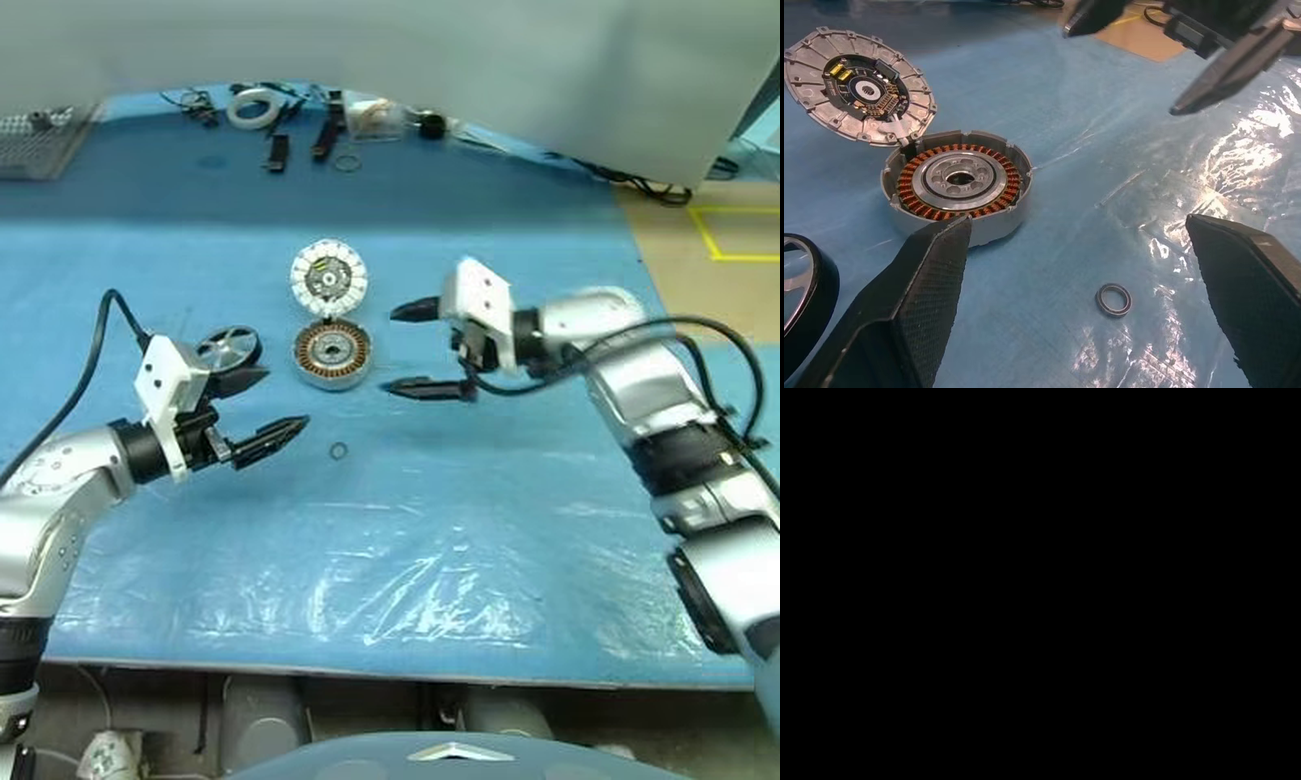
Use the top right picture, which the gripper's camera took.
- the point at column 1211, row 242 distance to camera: 0.089 meters
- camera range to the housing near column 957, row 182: 0.220 meters
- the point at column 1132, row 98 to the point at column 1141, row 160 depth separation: 0.107 meters
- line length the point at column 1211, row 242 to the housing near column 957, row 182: 0.171 meters
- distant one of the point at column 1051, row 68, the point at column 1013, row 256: the point at column 1051, row 68
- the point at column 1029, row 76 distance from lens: 0.430 meters
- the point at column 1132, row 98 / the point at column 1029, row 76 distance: 0.140 meters
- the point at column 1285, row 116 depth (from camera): 0.435 meters
